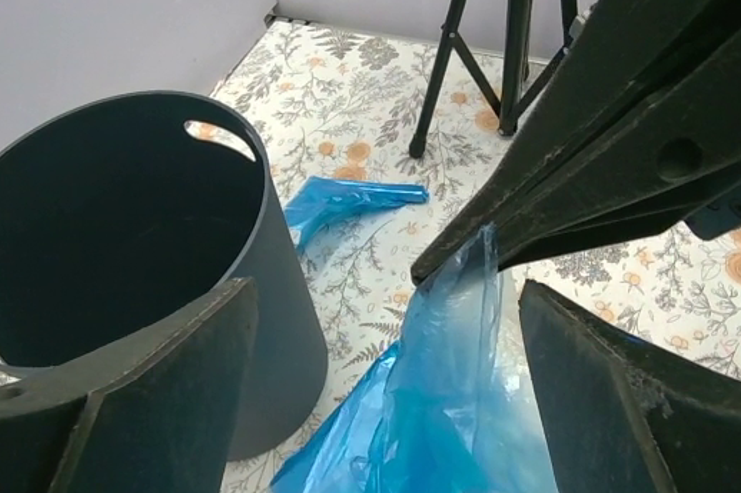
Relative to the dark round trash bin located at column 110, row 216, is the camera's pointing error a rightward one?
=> yes
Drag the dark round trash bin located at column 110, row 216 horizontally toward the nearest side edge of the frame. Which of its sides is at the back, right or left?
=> right
